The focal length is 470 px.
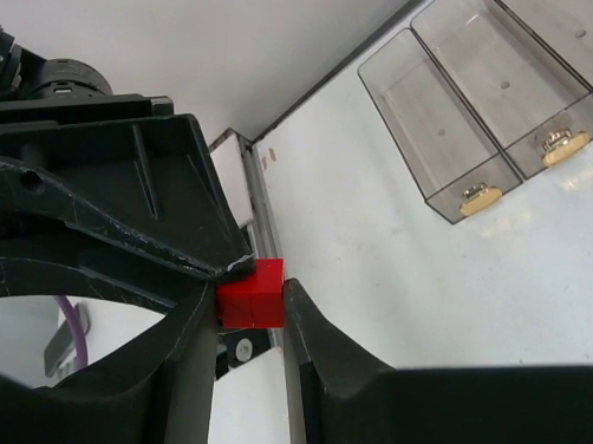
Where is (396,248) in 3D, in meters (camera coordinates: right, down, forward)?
(0.111, 0.030, 0.529)

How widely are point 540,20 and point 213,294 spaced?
20.95 inches

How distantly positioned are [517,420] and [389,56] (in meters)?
0.660

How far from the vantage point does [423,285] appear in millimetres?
493

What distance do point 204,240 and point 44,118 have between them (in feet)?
0.305

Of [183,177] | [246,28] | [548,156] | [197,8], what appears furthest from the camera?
[246,28]

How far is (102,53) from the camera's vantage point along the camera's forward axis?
2.182ft

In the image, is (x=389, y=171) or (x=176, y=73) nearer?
(x=389, y=171)

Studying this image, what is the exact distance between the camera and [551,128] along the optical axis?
40.5 cm

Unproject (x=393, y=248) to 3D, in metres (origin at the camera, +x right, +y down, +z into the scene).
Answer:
(0.109, 0.030, 0.532)

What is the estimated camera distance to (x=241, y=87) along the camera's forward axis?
77.9 cm

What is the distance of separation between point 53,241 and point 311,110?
0.569 m

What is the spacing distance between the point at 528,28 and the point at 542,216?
0.215 metres

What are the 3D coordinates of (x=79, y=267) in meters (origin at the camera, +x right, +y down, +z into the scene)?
(-0.082, 0.017, 0.172)

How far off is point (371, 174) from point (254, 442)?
1.174 ft

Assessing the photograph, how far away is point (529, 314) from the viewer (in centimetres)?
41.8

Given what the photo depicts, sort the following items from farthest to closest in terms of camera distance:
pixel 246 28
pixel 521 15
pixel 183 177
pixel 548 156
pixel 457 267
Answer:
pixel 246 28
pixel 521 15
pixel 457 267
pixel 548 156
pixel 183 177

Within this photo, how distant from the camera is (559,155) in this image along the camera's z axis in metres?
0.419

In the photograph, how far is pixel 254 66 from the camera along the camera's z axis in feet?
2.471

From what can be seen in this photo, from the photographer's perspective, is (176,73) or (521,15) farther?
(176,73)

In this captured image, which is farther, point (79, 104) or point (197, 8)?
point (197, 8)

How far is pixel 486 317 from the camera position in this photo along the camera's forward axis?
0.441m

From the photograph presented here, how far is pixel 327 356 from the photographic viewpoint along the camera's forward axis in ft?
0.278
